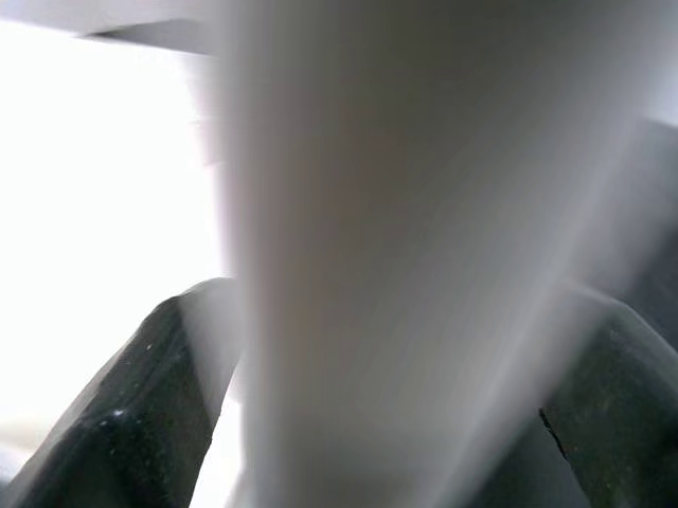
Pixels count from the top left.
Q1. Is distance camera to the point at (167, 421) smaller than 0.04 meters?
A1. No.

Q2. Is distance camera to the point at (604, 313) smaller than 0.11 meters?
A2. Yes.

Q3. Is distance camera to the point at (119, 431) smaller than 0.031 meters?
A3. No.

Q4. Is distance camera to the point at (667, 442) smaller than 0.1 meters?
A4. Yes.

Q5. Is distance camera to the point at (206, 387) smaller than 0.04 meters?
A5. No.

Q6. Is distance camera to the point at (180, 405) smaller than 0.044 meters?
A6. No.

